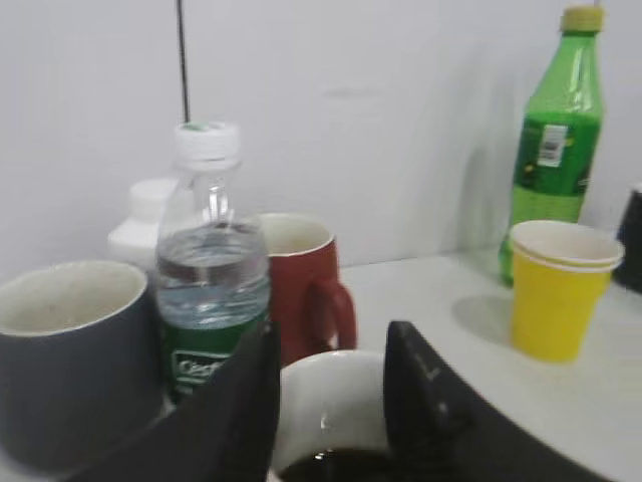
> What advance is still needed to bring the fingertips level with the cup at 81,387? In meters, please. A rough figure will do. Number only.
0.09
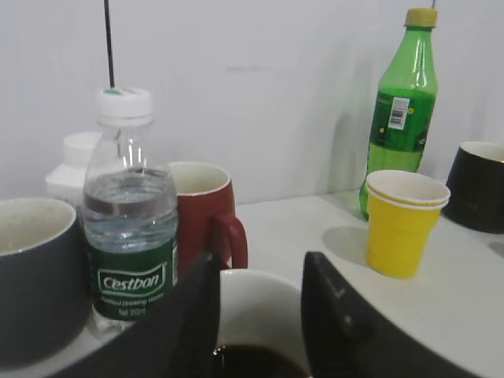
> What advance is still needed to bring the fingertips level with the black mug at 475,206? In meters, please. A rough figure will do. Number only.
0.31
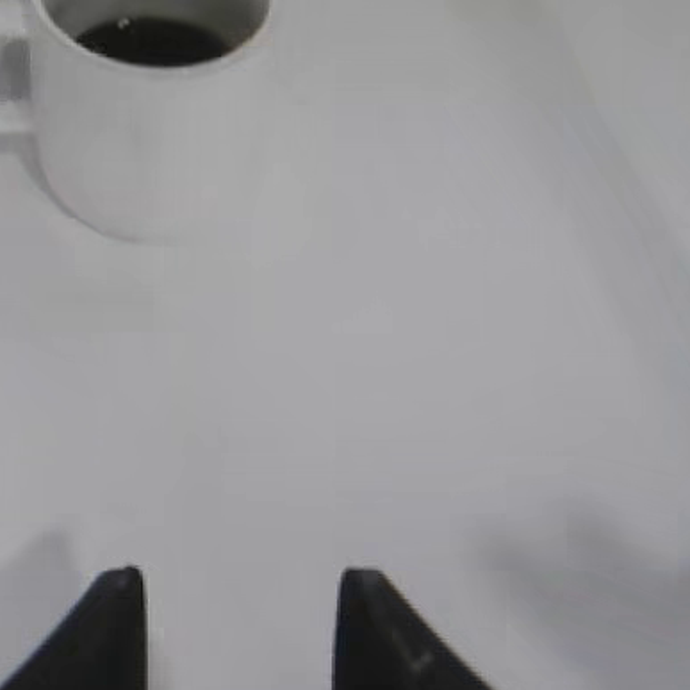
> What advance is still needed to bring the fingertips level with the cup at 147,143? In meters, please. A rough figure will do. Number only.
0.21
